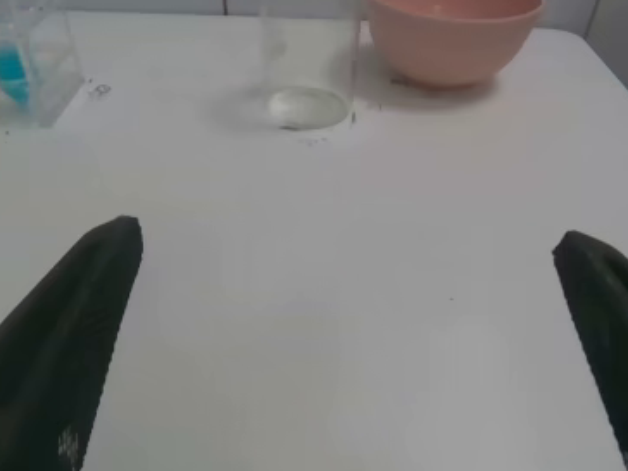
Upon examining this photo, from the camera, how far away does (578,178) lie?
0.405 meters

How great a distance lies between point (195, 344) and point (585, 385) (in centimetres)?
19.0

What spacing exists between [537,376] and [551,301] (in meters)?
0.056

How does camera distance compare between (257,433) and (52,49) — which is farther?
(52,49)

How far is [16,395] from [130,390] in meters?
0.190

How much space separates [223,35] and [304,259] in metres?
0.350

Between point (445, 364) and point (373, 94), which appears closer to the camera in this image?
point (445, 364)

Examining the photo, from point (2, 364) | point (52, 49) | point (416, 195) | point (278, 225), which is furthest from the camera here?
point (52, 49)

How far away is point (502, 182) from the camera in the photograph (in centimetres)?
39.7

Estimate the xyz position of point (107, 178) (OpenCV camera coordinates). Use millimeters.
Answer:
(-141, -39, 383)

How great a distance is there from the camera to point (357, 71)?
0.524 metres

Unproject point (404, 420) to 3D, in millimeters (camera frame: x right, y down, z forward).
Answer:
(41, 83, 247)

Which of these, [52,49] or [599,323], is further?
[52,49]

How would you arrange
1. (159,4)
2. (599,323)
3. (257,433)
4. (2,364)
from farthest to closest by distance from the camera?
(159,4) → (257,433) → (599,323) → (2,364)

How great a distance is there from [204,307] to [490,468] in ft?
0.519

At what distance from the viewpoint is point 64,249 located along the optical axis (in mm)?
325

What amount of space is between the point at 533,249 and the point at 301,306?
0.150 metres

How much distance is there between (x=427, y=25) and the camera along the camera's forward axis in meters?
0.432

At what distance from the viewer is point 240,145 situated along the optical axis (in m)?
0.421

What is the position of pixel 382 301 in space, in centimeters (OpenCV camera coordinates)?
(3.7, 3.6, 30.3)

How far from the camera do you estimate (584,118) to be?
18.66 inches

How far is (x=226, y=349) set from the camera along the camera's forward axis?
0.897 feet

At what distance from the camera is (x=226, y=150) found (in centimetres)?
41.4
